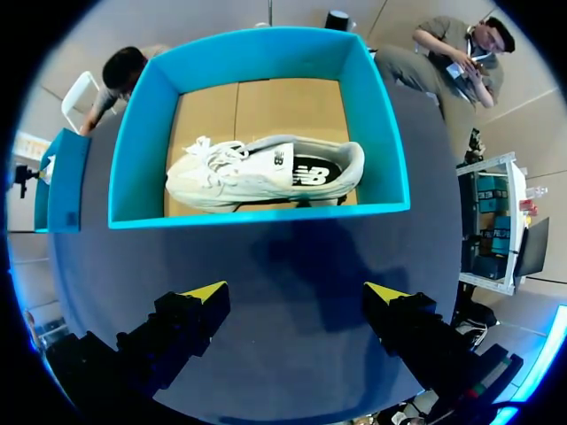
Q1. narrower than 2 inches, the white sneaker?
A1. No.

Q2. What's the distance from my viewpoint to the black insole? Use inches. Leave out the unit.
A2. 10.3

